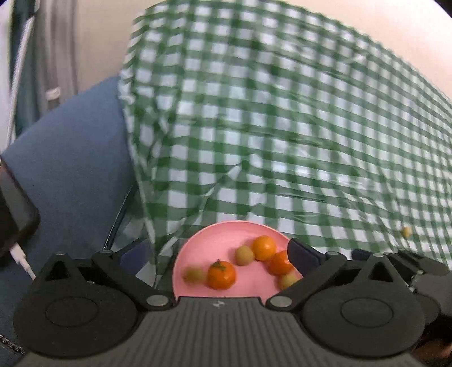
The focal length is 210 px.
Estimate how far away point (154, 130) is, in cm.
37.9
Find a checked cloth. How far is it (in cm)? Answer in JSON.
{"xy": [265, 112], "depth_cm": 49.3}
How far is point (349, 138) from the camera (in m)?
0.505
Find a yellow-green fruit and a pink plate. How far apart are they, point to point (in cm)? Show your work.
Yellow-green fruit: at (243, 254), depth ≈ 28.9 cm
Pink plate: at (217, 241), depth ≈ 31.0 cm
Gap in the image plane ≈ 4.1 cm
Depth gap = 31.0 - 28.9 = 2.1 cm
Total distance = sqrt(gap in the image plane^2 + depth gap^2) = sqrt(4.1^2 + 2.1^2) = 4.6 cm
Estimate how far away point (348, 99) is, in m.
0.501
